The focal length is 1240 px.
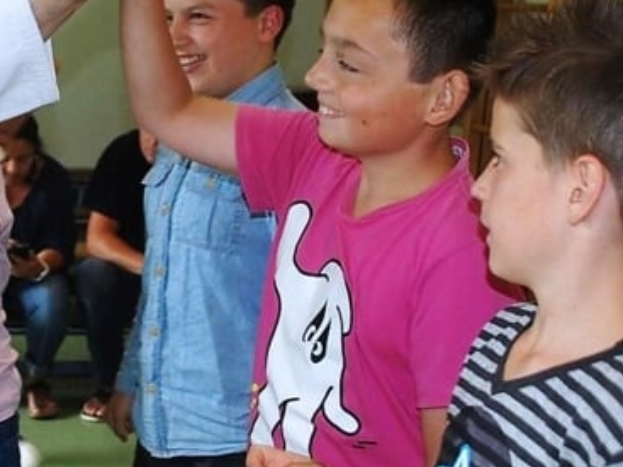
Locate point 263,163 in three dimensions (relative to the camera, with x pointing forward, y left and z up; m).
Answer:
(1.88, 0.07, 0.10)

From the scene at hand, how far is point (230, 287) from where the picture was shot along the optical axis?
2098 millimetres

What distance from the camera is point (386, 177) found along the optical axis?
1703 mm

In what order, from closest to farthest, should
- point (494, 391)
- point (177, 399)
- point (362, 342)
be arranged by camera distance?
point (494, 391) < point (362, 342) < point (177, 399)

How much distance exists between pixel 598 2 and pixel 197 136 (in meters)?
0.73

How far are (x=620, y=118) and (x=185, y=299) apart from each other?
38.7 inches

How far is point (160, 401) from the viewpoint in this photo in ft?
6.89

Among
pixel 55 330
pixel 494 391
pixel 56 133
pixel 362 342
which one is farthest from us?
pixel 56 133

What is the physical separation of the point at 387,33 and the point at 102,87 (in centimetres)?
688

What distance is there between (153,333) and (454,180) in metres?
0.71

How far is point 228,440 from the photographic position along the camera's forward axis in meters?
2.08

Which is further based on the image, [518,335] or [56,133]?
[56,133]

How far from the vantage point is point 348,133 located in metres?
1.67

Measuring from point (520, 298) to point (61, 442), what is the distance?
3439 millimetres

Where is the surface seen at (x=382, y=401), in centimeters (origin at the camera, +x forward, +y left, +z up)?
(160, -9, -21)

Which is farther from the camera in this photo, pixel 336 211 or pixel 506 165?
pixel 336 211

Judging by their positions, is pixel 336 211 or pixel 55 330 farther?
pixel 55 330

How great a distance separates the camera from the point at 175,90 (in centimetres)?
187

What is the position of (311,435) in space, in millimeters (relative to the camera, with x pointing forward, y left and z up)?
(1669, 3, -264)

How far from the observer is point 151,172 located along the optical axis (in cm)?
224

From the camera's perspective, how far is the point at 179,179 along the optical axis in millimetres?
2145

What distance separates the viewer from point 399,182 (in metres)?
1.69

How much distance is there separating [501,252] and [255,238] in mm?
818
